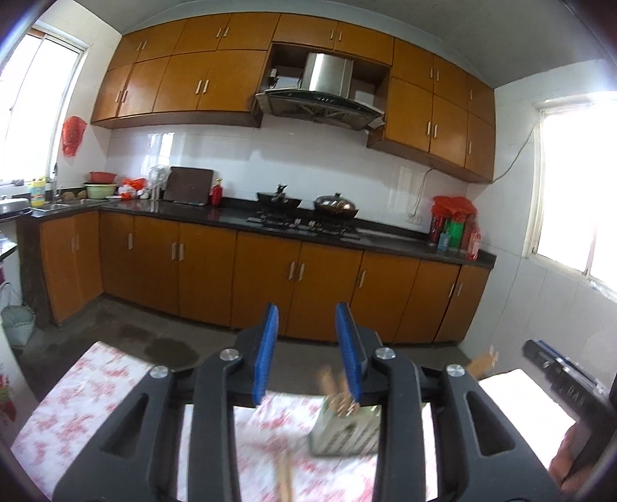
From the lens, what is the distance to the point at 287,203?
148.3 centimetres

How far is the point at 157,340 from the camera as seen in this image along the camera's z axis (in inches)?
48.82

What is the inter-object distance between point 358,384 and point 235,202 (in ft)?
6.280

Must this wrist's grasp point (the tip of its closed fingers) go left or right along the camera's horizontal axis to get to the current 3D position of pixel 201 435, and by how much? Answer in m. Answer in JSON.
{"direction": "left", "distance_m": 0.027}

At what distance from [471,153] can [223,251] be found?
2.042m

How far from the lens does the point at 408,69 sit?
4.296 feet

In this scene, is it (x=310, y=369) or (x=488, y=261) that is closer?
(x=310, y=369)

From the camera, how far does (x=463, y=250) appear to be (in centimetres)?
175.2

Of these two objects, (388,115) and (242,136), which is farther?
(242,136)

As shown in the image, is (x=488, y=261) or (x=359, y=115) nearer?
(x=359, y=115)

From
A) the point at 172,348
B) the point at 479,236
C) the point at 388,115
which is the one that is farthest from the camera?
the point at 479,236

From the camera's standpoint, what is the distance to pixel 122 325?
1227mm

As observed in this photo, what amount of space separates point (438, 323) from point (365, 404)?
1915 millimetres

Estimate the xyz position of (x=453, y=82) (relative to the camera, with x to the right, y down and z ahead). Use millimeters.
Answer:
(1248, -1445, 1335)

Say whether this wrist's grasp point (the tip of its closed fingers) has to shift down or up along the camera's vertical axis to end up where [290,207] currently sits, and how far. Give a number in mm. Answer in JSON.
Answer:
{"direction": "up", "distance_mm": 330}

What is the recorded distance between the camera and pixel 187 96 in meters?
1.282

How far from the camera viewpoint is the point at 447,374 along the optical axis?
6.5 centimetres

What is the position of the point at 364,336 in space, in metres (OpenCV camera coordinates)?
(0.024, 0.035, 0.093)

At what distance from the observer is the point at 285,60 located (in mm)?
1490

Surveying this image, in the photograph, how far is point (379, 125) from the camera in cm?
151.0

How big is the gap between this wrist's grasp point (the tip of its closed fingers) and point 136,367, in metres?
0.457

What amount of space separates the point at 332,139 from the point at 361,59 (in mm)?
739

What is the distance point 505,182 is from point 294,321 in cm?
204.4

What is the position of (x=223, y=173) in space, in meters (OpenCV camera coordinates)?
(-0.692, -0.647, 1.807)

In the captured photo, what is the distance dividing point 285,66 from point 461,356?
2.936 m

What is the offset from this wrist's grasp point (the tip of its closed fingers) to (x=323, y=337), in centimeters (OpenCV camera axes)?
(11.1, 55.5, 143.8)

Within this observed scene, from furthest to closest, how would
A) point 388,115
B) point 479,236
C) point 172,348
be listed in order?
point 479,236 → point 388,115 → point 172,348
